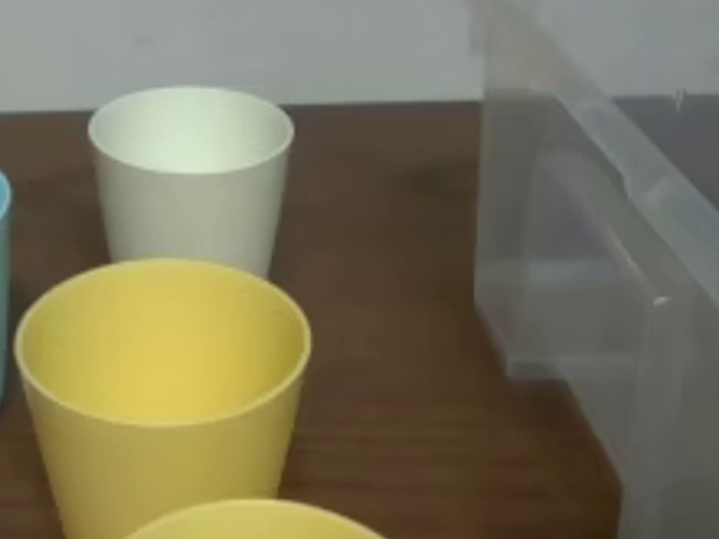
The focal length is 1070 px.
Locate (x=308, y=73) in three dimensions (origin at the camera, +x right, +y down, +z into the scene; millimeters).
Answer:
(-30, -111, 602)

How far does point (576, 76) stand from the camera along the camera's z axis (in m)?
0.308

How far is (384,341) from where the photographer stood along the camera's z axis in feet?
1.394

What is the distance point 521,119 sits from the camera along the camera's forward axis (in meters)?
0.358

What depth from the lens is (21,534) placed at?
1.046 ft

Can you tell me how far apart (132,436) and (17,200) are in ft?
0.915

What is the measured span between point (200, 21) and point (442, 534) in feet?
1.112

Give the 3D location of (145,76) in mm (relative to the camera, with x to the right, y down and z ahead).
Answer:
(-120, -108, 582)

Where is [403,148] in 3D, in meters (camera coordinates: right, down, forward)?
(0.022, -0.065, 0.578)

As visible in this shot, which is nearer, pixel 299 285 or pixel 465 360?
pixel 465 360

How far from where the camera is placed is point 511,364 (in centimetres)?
40.7

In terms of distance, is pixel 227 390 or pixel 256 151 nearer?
pixel 227 390

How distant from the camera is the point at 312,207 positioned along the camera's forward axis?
51.2cm

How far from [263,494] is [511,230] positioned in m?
0.151

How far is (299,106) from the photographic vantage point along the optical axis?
614 mm

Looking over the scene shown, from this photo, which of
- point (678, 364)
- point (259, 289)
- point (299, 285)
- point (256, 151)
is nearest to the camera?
point (678, 364)

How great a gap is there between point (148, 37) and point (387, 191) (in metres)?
0.159

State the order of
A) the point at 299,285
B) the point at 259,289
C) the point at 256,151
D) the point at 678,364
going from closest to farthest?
the point at 678,364 < the point at 259,289 < the point at 256,151 < the point at 299,285

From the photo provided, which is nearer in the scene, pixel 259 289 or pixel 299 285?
pixel 259 289

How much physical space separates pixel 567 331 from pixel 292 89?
11.21 inches

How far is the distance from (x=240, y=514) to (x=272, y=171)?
171mm

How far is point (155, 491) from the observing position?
0.850ft

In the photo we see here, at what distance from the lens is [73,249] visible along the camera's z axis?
46.0 centimetres
